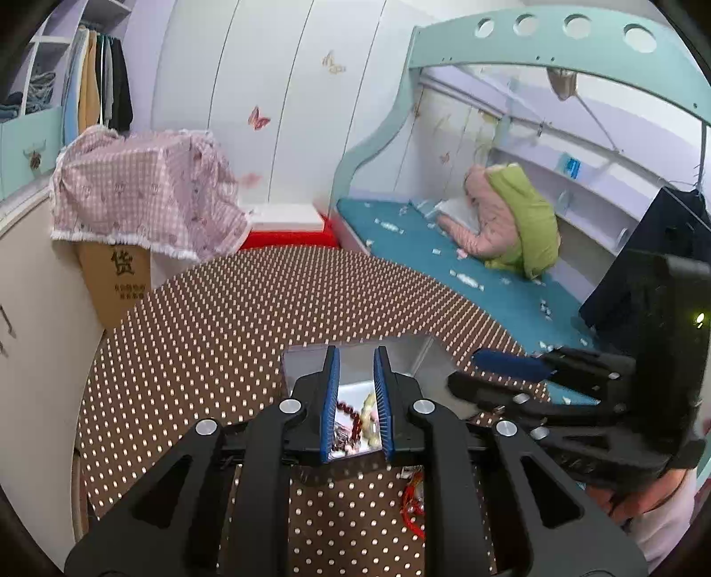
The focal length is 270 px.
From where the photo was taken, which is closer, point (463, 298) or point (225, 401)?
point (225, 401)

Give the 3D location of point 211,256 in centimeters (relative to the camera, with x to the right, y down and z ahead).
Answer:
(-66.8, -13.7, 113.9)

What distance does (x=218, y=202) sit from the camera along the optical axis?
3.622 ft

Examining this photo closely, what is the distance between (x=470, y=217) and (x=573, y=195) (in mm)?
716

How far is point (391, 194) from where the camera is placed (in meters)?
1.702

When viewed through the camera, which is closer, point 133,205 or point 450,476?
point 450,476

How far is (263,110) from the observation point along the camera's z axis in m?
1.158

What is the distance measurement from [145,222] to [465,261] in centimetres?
134.0

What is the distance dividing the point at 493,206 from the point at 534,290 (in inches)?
18.83

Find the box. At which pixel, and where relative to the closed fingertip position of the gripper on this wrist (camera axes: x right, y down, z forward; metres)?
(355, 357), offset (0.001, 0.027, 0.100)

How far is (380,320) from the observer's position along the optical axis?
35.3 cm

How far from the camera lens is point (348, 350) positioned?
0.221m

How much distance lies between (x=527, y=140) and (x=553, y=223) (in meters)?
0.753

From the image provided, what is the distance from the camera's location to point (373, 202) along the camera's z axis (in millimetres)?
1661

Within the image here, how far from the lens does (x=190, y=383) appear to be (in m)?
0.217

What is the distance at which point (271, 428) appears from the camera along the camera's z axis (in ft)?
0.216

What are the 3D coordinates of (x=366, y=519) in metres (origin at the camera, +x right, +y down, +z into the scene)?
(0.009, 0.179, 0.152)

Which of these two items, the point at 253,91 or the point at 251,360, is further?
the point at 253,91
